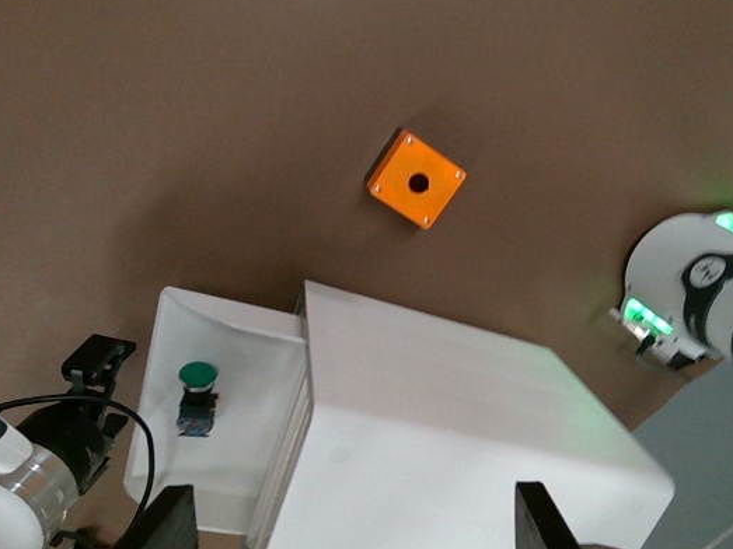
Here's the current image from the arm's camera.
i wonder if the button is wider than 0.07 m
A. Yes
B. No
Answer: B.
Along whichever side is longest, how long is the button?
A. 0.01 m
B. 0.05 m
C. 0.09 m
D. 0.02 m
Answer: C.
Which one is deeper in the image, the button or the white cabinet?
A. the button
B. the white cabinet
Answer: A.
